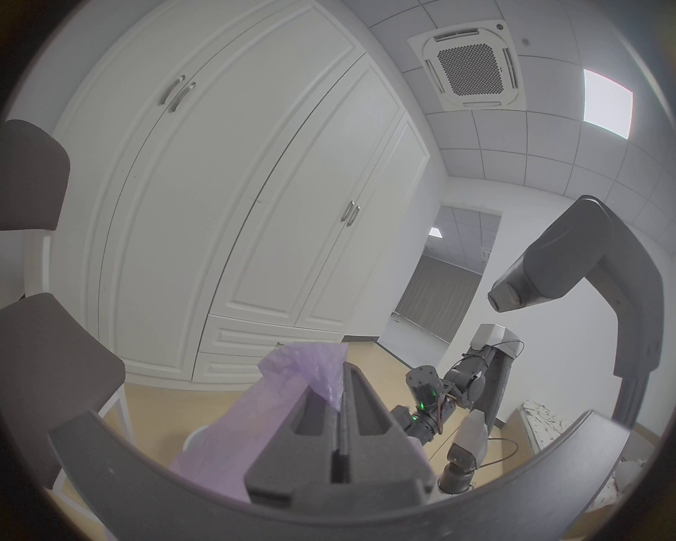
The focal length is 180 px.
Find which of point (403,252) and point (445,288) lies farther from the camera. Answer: point (445,288)
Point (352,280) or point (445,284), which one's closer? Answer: point (352,280)
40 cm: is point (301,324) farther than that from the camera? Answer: yes
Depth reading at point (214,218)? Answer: 49.1 cm
